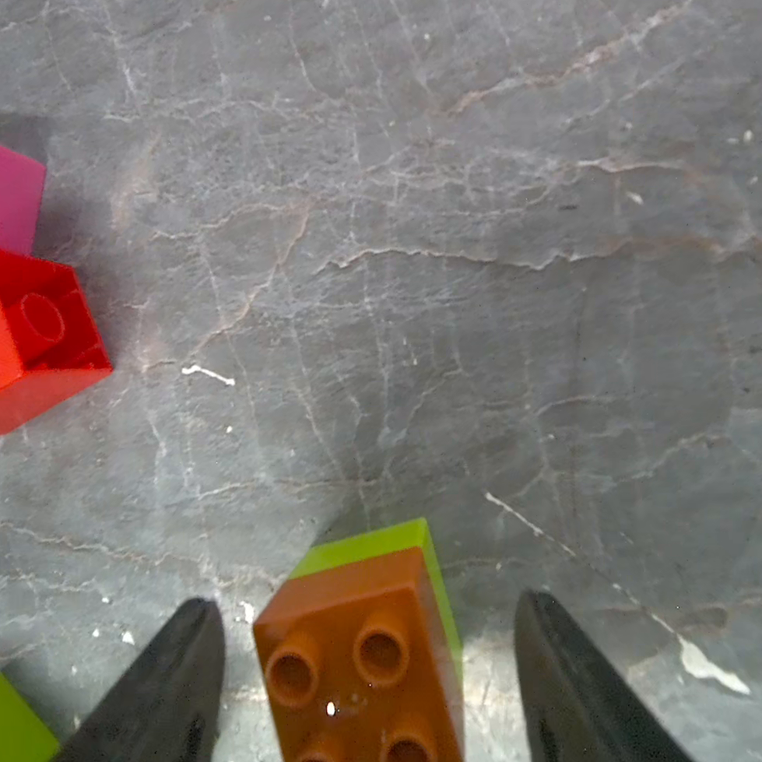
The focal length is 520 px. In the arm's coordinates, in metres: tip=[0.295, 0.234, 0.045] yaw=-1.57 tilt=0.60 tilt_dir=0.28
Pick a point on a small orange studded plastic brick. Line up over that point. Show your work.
Small orange studded plastic brick: pixel (349, 635)
Where the gripper would land: (371, 622)
Gap right in the picture ≈ -0.003 m
Gap up in the picture ≈ -0.001 m
Picture right, in the arm's axes = (cos(yaw), sin(yaw)) = (cos(-1.57), sin(-1.57)) = (0.001, -1.000)
Picture up, in the arm's axes = (-sin(yaw), cos(yaw)) = (1.000, 0.001)
Move = gap right × picture right + gap up × picture up = -0.003 × (0.001, -1.000) + (-0.001) × (1.000, 0.001) = (-0.001, 0.003) m
Target = tip + move = (0.295, 0.234) + (-0.001, 0.003) = (0.294, 0.237) m
Distance to move = √((-0.001)² + 0.003²) = 0.003 m
Lined up to begin with (within 0.02 m)? 0.003 < 0.02, so yes
